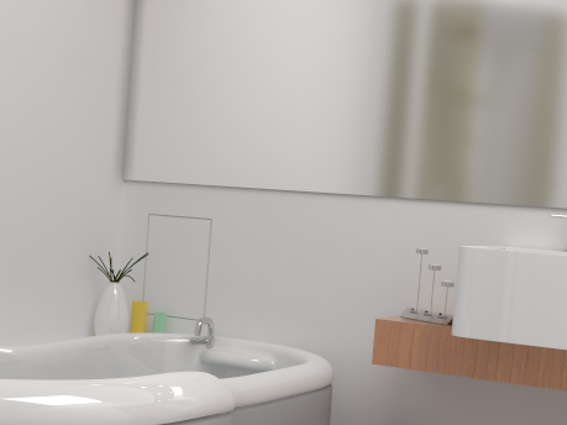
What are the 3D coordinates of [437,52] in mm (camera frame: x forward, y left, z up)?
(3257, -445, 462)

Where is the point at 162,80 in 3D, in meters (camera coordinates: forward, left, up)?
(3.62, 0.40, 0.43)

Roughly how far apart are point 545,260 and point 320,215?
0.95 meters

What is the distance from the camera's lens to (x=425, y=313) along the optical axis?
9.89ft

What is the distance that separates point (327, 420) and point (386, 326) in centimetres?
33

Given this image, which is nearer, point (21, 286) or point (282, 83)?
point (21, 286)

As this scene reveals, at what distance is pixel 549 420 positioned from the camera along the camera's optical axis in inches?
122

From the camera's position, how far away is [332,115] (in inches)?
133

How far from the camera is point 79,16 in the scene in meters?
3.37

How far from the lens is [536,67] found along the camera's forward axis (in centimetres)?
315

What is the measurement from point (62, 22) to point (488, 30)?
125 cm

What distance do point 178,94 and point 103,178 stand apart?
369mm

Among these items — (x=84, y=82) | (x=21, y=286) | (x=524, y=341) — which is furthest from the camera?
(x=84, y=82)

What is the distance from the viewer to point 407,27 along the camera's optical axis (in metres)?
3.30

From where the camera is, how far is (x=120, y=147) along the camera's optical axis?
11.9 ft

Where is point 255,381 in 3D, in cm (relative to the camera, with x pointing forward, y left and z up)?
(264, 7, -41)

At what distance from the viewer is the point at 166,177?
142 inches

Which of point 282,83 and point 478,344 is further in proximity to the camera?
point 282,83

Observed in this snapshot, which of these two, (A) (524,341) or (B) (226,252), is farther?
(B) (226,252)

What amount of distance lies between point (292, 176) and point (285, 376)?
832 mm

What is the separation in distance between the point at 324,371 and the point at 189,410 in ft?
3.44

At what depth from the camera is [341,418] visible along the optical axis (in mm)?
3345

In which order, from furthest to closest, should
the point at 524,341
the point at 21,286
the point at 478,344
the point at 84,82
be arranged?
the point at 84,82 → the point at 21,286 → the point at 478,344 → the point at 524,341
